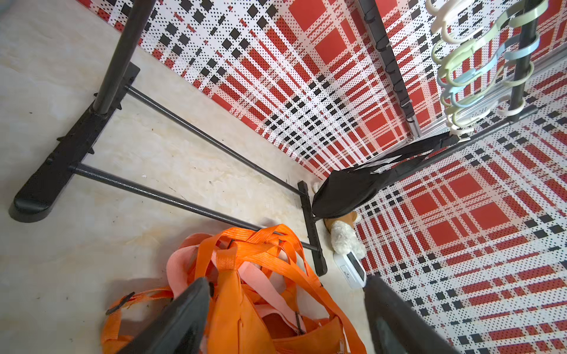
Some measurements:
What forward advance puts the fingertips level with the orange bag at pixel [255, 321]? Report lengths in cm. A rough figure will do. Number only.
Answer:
8
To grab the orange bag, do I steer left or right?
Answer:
left
